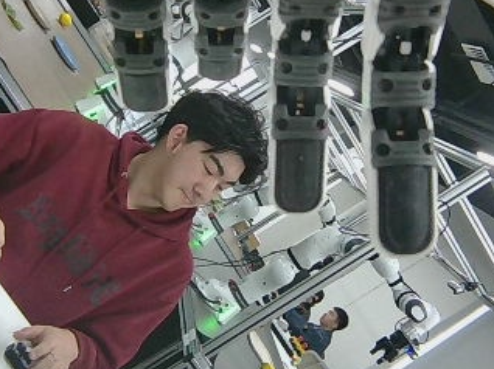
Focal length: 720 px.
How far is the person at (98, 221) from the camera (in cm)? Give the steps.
True span ≈ 54.0 cm
Edge pixels: (79, 116), (125, 364)
Apparent span = √((125 − 79)² + (364 − 116)²) = 252 px
Depth = focal length × true span / apparent span = 720 × 54.0 / 252 = 154.3 cm
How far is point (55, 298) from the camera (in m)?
1.423
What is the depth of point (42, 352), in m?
1.163
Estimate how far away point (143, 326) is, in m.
1.536
